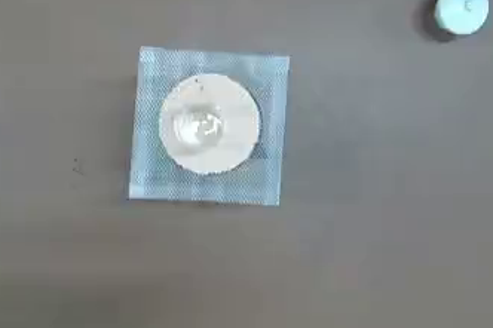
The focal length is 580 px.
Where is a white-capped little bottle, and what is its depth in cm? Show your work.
Pixel: (462, 8)
Endpoints: (434, 8), (489, 8)
Size in the image = 489 - 434 = 55 px
Physical size ~ 5.4 cm
Distance = focal length * physical size / size in the image = 580 * 5.4 / 55 = 56.9 cm
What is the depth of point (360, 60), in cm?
60.1
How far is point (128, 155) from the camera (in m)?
0.604
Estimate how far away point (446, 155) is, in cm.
60.7
